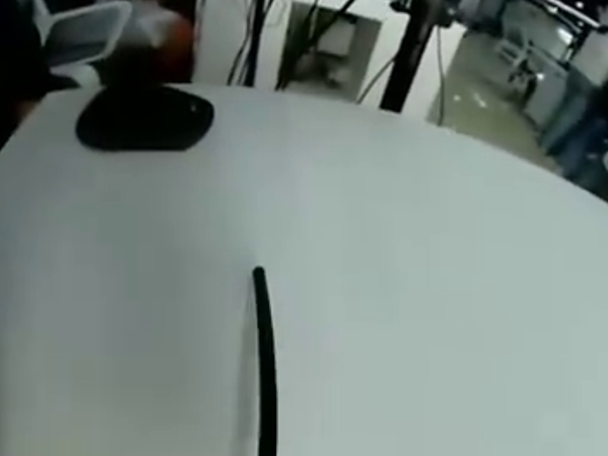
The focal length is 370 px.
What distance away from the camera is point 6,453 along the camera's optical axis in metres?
0.09

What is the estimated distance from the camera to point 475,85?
325.1 centimetres

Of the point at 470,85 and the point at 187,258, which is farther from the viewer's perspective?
the point at 470,85

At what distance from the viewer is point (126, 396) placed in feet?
0.41

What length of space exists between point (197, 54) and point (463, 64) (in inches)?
129.28

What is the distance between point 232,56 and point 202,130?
1489mm

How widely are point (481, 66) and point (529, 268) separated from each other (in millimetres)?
4577

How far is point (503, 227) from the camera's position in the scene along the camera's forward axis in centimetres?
27.6

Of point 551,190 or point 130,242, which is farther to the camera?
point 551,190

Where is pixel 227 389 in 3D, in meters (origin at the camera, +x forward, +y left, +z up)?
(0.137, 0.031, -0.066)

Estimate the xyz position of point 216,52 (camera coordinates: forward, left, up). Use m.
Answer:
(1.520, 0.359, 0.829)

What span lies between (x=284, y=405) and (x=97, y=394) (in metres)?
0.08

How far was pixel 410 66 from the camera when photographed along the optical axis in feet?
1.53

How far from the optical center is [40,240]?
0.17 meters

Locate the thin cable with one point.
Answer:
(265, 377)

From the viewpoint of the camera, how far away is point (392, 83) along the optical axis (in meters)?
0.49

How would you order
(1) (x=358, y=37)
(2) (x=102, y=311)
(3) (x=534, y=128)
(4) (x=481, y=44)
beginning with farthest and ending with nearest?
(4) (x=481, y=44) > (3) (x=534, y=128) > (1) (x=358, y=37) > (2) (x=102, y=311)

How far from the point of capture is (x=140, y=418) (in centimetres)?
11.9
